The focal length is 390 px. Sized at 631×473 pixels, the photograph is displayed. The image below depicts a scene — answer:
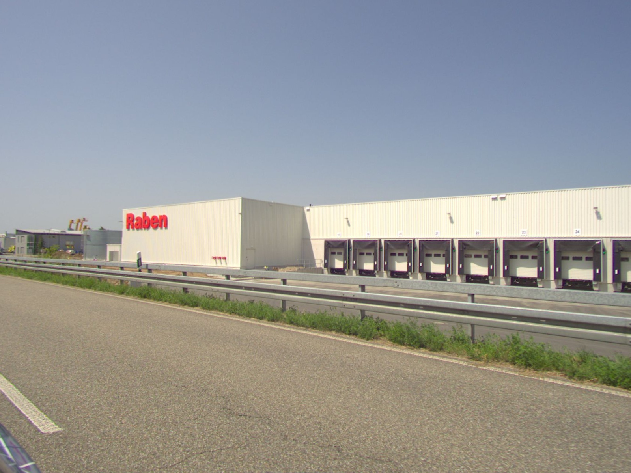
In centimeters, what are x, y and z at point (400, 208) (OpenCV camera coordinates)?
(934, -298, 4328)

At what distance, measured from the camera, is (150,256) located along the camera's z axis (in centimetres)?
5227

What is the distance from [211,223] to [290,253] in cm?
1044

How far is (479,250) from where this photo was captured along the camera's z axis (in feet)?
126

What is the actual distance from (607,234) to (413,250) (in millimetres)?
16384

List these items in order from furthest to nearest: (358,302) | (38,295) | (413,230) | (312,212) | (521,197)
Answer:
1. (312,212)
2. (413,230)
3. (521,197)
4. (358,302)
5. (38,295)

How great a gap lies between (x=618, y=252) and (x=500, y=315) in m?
19.4

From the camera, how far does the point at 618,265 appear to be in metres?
31.7

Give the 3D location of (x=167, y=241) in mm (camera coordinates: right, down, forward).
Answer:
(-18969, 581, 50058)

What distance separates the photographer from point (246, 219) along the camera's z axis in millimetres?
43058

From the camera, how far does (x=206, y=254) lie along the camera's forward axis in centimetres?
4547

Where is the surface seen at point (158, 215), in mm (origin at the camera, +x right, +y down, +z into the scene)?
(-20810, -2771, 51556)

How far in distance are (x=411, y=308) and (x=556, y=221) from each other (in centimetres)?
2126

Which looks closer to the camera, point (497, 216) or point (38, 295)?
point (38, 295)

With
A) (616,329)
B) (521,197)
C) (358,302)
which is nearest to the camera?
(616,329)

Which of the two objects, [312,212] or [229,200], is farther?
[312,212]

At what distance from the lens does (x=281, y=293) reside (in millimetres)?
28548

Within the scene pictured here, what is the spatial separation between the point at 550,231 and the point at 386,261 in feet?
51.3

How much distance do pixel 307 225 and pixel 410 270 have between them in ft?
49.6

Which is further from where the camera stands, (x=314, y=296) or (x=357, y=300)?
(x=314, y=296)

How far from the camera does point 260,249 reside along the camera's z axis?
147 ft

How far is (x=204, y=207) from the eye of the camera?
1813 inches

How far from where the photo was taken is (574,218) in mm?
34074
